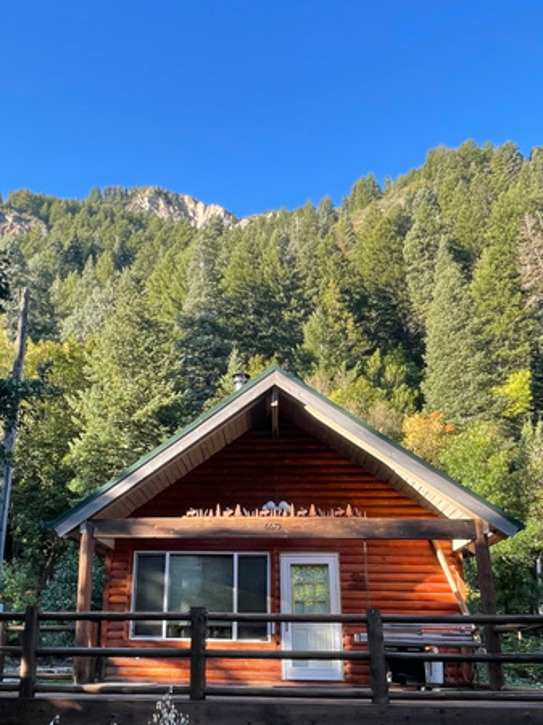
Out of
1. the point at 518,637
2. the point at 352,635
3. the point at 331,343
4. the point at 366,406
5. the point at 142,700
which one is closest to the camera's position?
the point at 142,700

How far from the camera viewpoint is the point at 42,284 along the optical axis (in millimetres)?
47364

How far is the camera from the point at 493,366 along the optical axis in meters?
43.5

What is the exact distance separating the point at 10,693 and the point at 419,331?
49.2 metres

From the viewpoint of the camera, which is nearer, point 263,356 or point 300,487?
point 300,487

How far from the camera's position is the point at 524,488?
30.3 meters

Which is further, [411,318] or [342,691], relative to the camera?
[411,318]

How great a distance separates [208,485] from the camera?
1189cm

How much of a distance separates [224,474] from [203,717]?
5209 millimetres

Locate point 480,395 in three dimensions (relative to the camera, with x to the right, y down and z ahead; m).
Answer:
(11.42, 1.95, 40.18)

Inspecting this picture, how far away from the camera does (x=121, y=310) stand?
107ft

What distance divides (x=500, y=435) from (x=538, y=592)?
11.0 metres

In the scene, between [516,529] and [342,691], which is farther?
[516,529]

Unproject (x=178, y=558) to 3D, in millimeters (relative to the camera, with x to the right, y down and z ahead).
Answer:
(-1569, 3288, 11467)

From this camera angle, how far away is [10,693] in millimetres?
8060

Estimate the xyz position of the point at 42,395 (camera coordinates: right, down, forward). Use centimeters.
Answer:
(-289, 41, 869)

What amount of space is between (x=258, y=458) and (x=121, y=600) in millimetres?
3331

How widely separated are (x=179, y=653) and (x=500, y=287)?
1764 inches

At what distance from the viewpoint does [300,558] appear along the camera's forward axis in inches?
452

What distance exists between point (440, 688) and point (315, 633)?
2.25 metres

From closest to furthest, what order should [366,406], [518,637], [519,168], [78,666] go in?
[78,666] < [518,637] < [366,406] < [519,168]

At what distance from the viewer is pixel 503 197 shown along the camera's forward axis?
6116 centimetres

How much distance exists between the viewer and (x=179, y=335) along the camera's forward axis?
1609 inches
